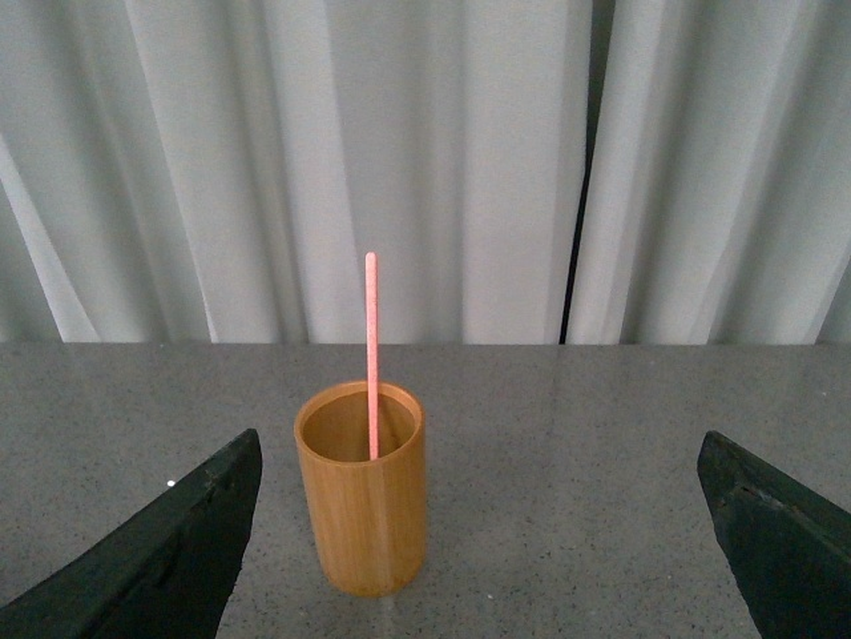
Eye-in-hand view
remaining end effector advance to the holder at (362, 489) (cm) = 14.3
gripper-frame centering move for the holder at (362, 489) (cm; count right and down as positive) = [-4.6, 16.6]
